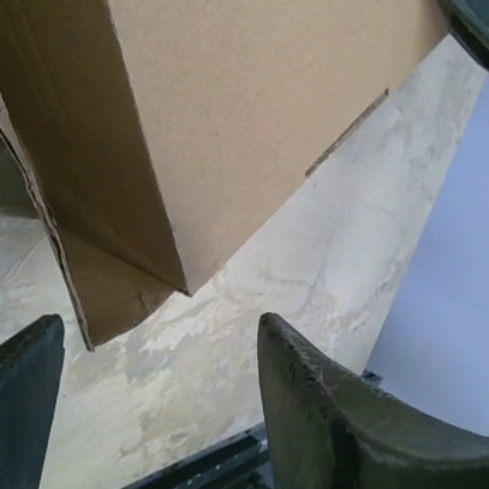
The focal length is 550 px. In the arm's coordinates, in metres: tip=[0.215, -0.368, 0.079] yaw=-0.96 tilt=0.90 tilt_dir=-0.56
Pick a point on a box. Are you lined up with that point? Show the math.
Box: at (178, 47)
Going straight down, the gripper lands at: (121, 305)
Offset right in the image: about 0.007 m
Offset up in the image: about 0.072 m
Image right, in the arm's axes = (cos(yaw), sin(yaw)) = (cos(-0.96), sin(-0.96)) = (0.574, -0.819)
Image up, in the arm's axes = (-sin(yaw), cos(yaw)) = (0.819, 0.574)
Move = offset right * image right + offset up * image up = 0.007 * (0.574, -0.819) + 0.072 * (0.819, 0.574) = (0.063, 0.036) m
New position = tip + move = (0.215, -0.368) + (0.063, 0.036) = (0.278, -0.332) m
Length of the move = sqrt(0.063^2 + 0.036^2) = 0.073 m
Lined up (within 0.02 m)? 0.073 >= 0.02, so no
